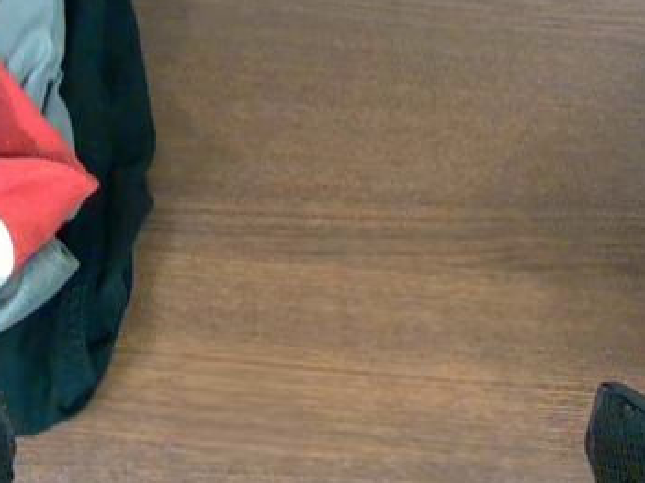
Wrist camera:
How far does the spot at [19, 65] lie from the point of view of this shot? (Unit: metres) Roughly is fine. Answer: 0.27 metres
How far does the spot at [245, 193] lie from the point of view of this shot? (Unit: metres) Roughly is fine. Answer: 0.34 metres
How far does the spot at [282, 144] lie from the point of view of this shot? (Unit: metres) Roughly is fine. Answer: 0.35 metres
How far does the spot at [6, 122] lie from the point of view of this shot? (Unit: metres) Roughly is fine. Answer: 0.26 metres
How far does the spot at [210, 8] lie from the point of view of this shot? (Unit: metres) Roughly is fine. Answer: 0.39 metres
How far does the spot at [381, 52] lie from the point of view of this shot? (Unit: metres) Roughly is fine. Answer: 0.38 metres
